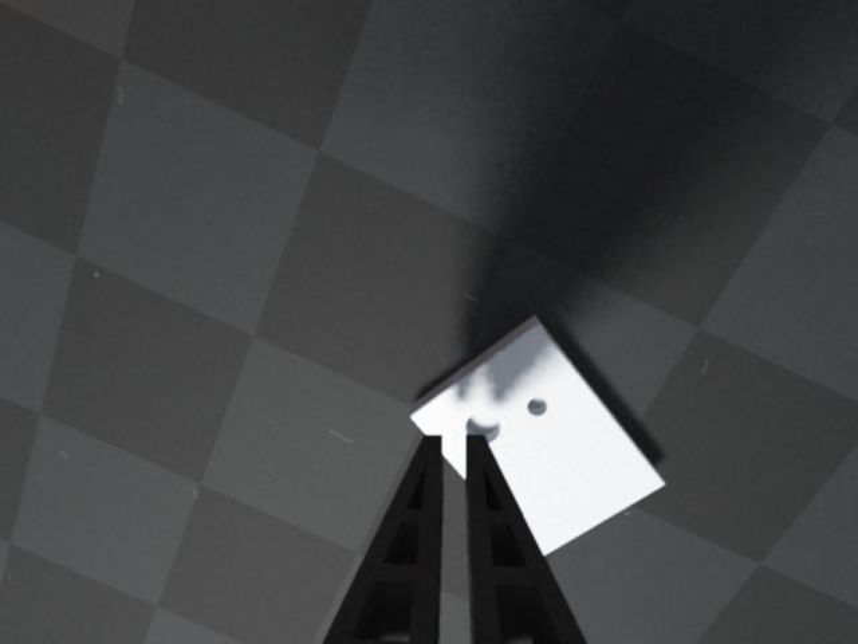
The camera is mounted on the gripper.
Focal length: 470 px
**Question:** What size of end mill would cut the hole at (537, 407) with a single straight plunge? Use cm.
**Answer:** 0.6 cm.

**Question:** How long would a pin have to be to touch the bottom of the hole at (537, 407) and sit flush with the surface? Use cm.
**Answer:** 0.5 cm.

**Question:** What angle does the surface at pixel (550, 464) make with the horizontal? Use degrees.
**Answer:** 0°.

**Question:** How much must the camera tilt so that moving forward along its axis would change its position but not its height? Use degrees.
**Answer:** 74°.

